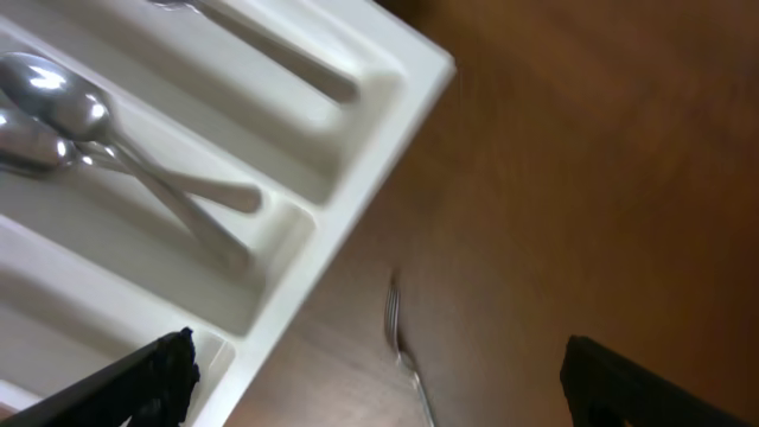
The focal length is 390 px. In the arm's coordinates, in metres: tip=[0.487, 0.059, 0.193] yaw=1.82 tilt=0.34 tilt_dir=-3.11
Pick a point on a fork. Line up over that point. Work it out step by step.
Fork: pixel (404, 359)
Where the gripper would land: (357, 232)
Offset right in the image ≈ 0.039 m
Offset up in the image ≈ -0.107 m
Image right, in the arm's axes = (cos(yaw), sin(yaw)) = (cos(1.82), sin(1.82)) = (-0.247, 0.969)
Image up, in the arm's axes = (-sin(yaw), cos(yaw)) = (-0.969, -0.247)
Move = offset right × image right + offset up × image up = 0.039 × (-0.247, 0.969) + (-0.107) × (-0.969, -0.247) = (0.094, 0.064) m
Target = tip + move = (0.487, 0.059) + (0.094, 0.064) = (0.581, 0.123) m
Length of the move = √(0.094² + 0.064²) = 0.114 m
Already lined up (within 0.02 m)? 0.114 ≥ 0.02, so no
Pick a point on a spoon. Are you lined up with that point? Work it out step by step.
Spoon: pixel (53, 95)
Where the gripper would land: (357, 232)
Offset right in the image ≈ -0.197 m
Offset up in the image ≈ 0.094 m
Image right, in the arm's axes = (cos(yaw), sin(yaw)) = (cos(1.82), sin(1.82)) = (-0.247, 0.969)
Image up, in the arm's axes = (-sin(yaw), cos(yaw)) = (-0.969, -0.247)
Move = offset right × image right + offset up × image up = -0.197 × (-0.247, 0.969) + 0.094 × (-0.969, -0.247) = (-0.042, -0.214) m
Target = tip + move = (0.487, 0.059) + (-0.042, -0.214) = (0.445, -0.155) m
Length of the move = √((-0.042)² + (-0.214)²) = 0.218 m
Lined up (within 0.02 m)? 0.218 ≥ 0.02, so no
